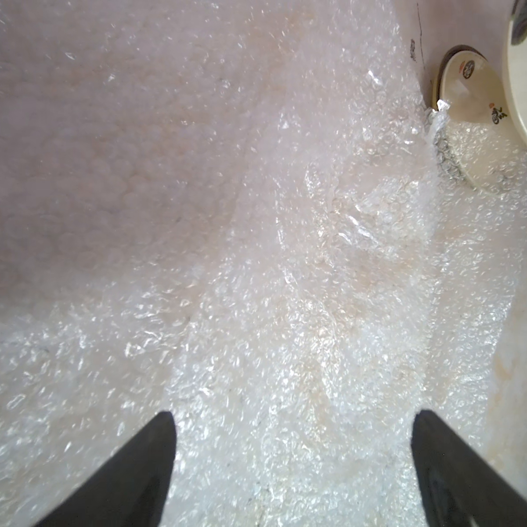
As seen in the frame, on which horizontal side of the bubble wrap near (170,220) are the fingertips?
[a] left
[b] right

b

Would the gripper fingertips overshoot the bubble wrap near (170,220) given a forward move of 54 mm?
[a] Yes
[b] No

b

